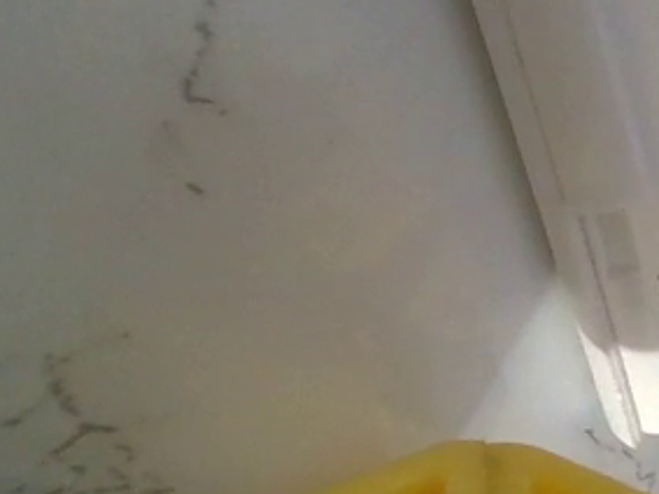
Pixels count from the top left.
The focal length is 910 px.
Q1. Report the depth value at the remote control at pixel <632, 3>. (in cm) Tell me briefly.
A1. Maybe 7.6 centimetres.

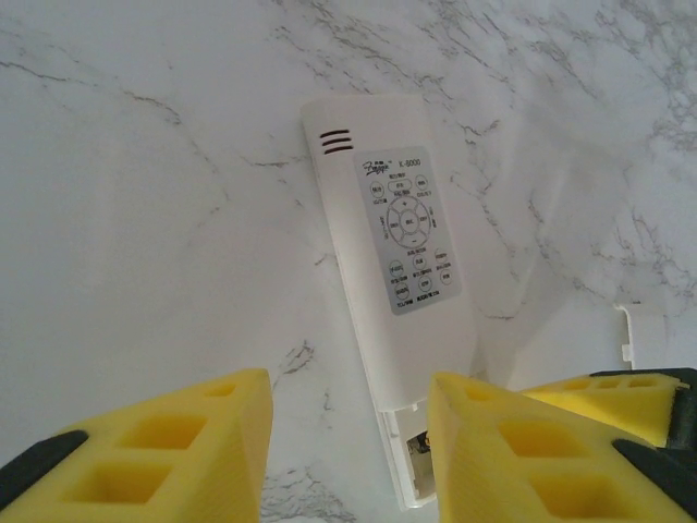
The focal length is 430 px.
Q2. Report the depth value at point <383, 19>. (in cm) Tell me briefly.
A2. Maybe 19.4 centimetres.

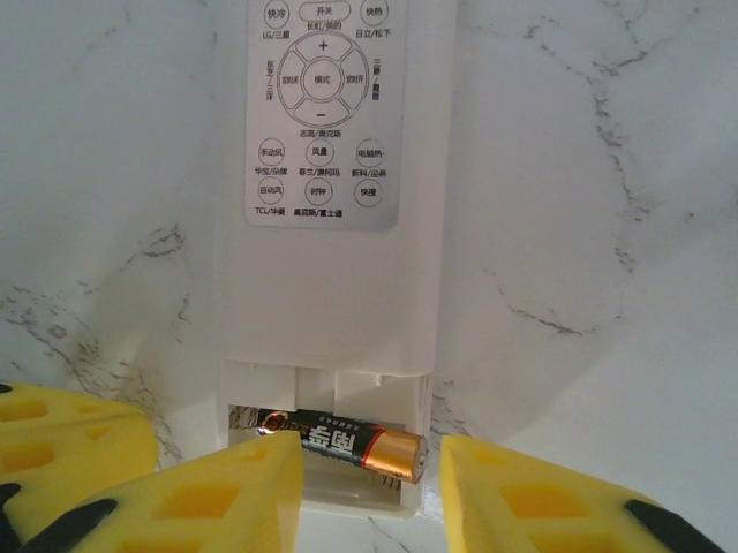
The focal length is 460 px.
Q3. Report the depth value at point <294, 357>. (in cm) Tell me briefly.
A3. Maybe 10.6 centimetres.

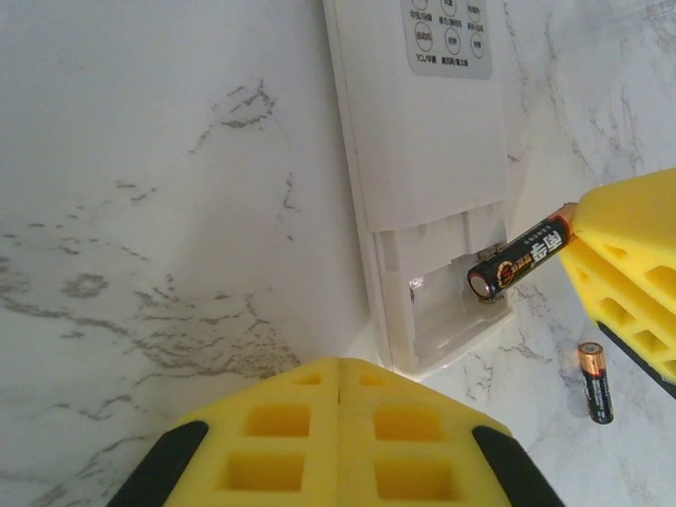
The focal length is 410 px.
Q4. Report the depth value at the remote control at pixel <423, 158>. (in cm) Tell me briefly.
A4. Maybe 9.3 centimetres.

